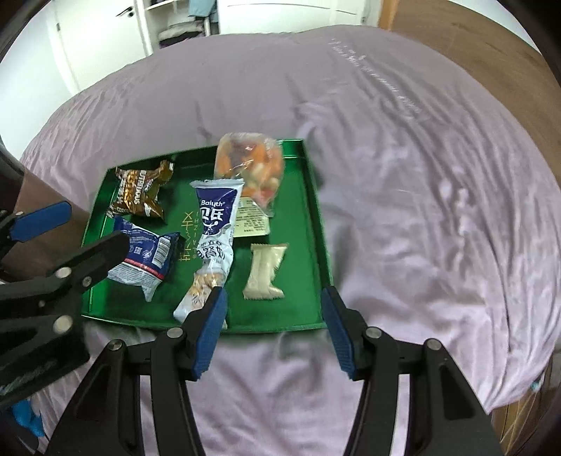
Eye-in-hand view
Q1. Point to the long white-and-blue packet, then give the depth in inches.
A1. column 211, row 242, 7 in

Q2. Point to a dark blue packet, then give the depth in inches.
A2. column 151, row 256, 7 in

Q3. Where in the image can you see a green tray?
A3. column 308, row 217

Q4. Where along the depth axis is the brown packet near column 140, row 194, counting from the camera? (Unit: inches) A rough figure will do.
A4. 9 in

